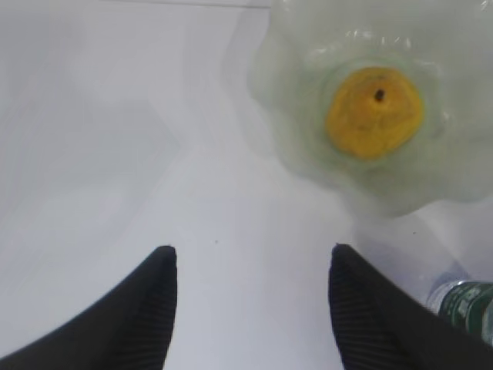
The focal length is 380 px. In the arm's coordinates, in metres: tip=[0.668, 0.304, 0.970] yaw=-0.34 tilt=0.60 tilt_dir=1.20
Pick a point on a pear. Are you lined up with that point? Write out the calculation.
Pear: at (373, 112)
Spot straight below the gripper: (246, 270)
Offset right in the image: about 0.085 m
Offset up in the image: about 0.105 m
Image right, in the arm's axes = (cos(yaw), sin(yaw)) = (cos(-0.34), sin(-0.34)) = (0.943, -0.333)
Image up, in the arm's axes = (-sin(yaw), cos(yaw)) = (0.333, 0.943)
Move = offset right * image right + offset up * image up = 0.085 * (0.943, -0.333) + 0.105 * (0.333, 0.943) = (0.115, 0.071) m
Target = tip + move = (0.668, 0.304) + (0.115, 0.071) = (0.783, 0.375) m
Length of the move = sqrt(0.115^2 + 0.071^2) = 0.135 m
Lined up (within 0.02 m)? 0.135 >= 0.02, so no
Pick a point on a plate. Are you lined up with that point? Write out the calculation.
Plate: at (307, 165)
Spot straight below the gripper: (246, 270)
Offset right in the image: about 0.053 m
Offset up in the image: about 0.089 m
Image right, in the arm's axes = (cos(yaw), sin(yaw)) = (cos(-0.34), sin(-0.34)) = (0.943, -0.333)
Image up, in the arm's axes = (-sin(yaw), cos(yaw)) = (0.333, 0.943)
Move = offset right * image right + offset up * image up = 0.053 * (0.943, -0.333) + 0.089 * (0.333, 0.943) = (0.080, 0.066) m
Target = tip + move = (0.668, 0.304) + (0.080, 0.066) = (0.748, 0.370) m
Length of the move = sqrt(0.080^2 + 0.066^2) = 0.104 m
Lined up (within 0.02 m)? 0.104 >= 0.02, so no
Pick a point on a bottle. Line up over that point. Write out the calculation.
Bottle: at (466, 304)
Spot straight below the gripper: (246, 270)
Offset right in the image: about 0.144 m
Offset up in the image: about -0.019 m
Image right, in the arm's axes = (cos(yaw), sin(yaw)) = (cos(-0.34), sin(-0.34)) = (0.943, -0.333)
Image up, in the arm's axes = (-sin(yaw), cos(yaw)) = (0.333, 0.943)
Move = offset right * image right + offset up * image up = 0.144 * (0.943, -0.333) + (-0.019) * (0.333, 0.943) = (0.129, -0.066) m
Target = tip + move = (0.668, 0.304) + (0.129, -0.066) = (0.797, 0.238) m
Length of the move = sqrt(0.129^2 + (-0.066)^2) = 0.145 m
Lined up to begin with (within 0.02 m)? 0.145 >= 0.02, so no
